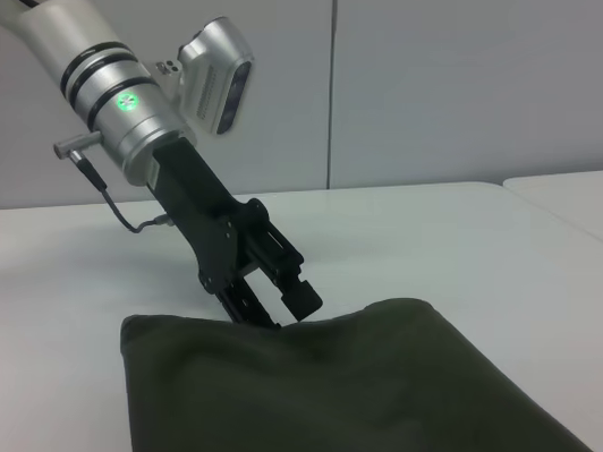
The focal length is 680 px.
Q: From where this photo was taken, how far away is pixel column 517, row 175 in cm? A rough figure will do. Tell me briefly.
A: The camera is 87 cm from pixel column 517, row 175.
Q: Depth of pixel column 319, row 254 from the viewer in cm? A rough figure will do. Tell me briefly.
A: The depth is 62 cm.
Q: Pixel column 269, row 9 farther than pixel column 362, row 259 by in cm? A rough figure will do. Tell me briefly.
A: The gap is 11 cm.
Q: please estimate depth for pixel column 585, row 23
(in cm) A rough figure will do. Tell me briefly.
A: It's 82 cm away.
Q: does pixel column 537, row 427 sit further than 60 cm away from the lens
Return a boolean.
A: false
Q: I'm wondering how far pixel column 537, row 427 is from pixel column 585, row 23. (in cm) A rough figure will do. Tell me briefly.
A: ~60 cm
